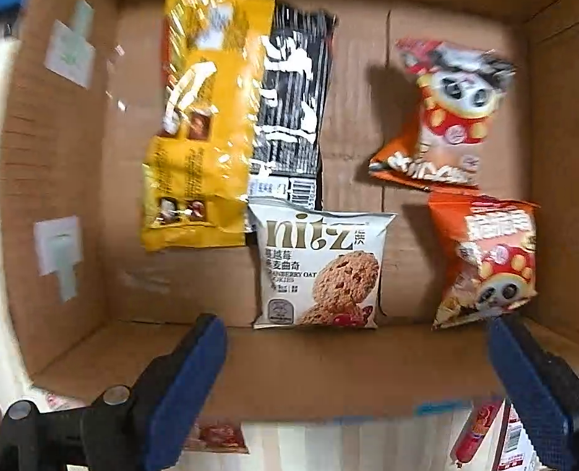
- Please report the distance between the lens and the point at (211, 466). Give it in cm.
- Somewhere near 28.6 cm.
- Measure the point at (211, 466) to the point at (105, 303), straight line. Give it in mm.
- ~168 mm
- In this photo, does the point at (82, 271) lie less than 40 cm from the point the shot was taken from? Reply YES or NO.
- YES
